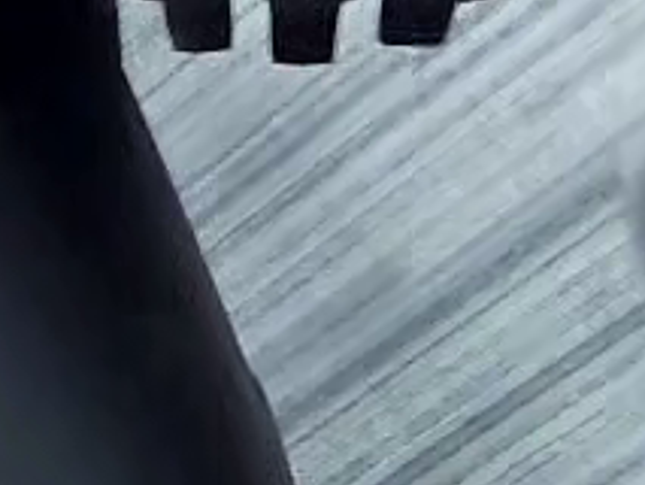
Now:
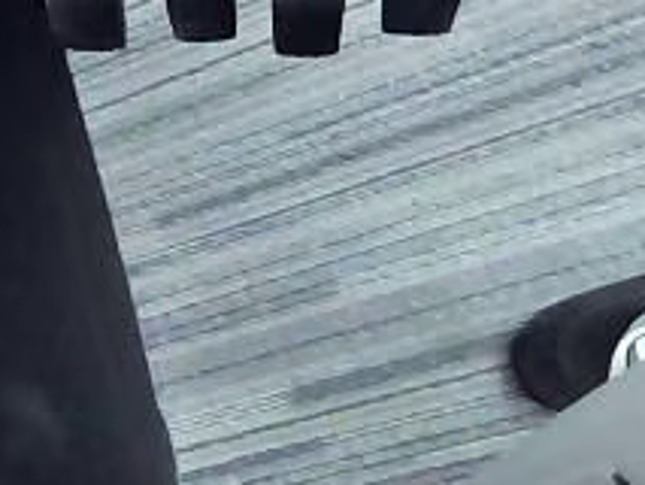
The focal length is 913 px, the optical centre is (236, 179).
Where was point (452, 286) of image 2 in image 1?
hidden
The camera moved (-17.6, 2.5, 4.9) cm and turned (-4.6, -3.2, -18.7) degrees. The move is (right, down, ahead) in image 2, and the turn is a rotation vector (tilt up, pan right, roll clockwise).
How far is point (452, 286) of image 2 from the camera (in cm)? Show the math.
In image 1: hidden, so can't triangulate
Depth: about 57.9 cm
